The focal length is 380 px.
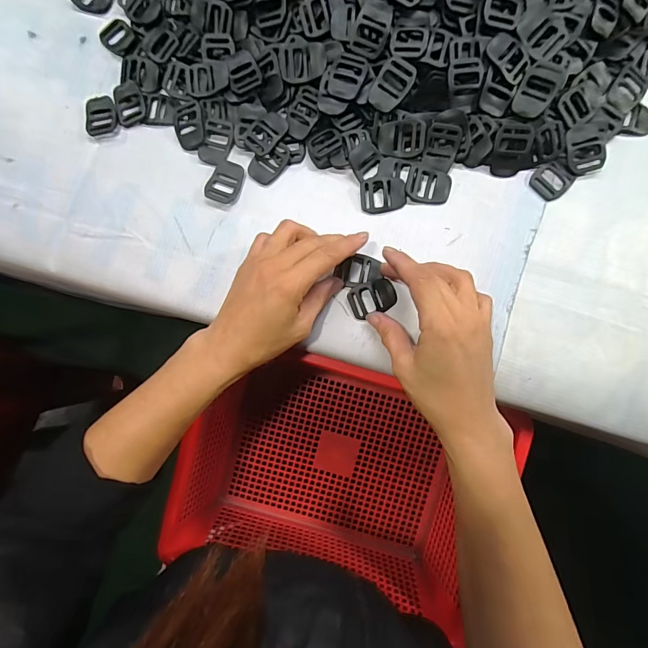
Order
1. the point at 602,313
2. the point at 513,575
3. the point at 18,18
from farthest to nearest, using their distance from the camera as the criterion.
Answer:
the point at 18,18, the point at 602,313, the point at 513,575

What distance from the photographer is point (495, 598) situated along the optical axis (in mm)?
251

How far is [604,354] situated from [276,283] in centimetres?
26.8

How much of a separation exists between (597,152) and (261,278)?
300 mm

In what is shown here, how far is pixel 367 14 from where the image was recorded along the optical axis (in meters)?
0.321

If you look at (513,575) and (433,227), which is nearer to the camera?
(513,575)

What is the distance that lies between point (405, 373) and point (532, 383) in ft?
0.384

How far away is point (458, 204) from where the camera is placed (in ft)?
1.100

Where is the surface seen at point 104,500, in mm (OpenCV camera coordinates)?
(-154, 124, 251)

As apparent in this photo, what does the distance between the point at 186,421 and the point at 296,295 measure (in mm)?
123

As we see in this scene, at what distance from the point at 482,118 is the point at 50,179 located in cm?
39.0

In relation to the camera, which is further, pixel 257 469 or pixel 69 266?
pixel 257 469

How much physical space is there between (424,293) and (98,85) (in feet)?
1.200

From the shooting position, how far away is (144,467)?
26.9 cm

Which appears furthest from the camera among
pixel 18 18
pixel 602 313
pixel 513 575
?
pixel 18 18

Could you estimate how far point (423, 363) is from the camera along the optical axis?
255mm

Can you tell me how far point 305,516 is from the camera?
1.456ft

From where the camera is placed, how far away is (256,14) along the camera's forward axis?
34.2 cm

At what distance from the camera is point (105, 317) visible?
1004mm

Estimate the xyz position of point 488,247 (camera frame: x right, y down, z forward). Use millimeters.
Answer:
(138, -64, 328)

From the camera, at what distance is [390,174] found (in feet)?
1.097

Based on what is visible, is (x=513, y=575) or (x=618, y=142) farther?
(x=618, y=142)

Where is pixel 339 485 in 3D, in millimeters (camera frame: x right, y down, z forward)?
(18, 193, 441)
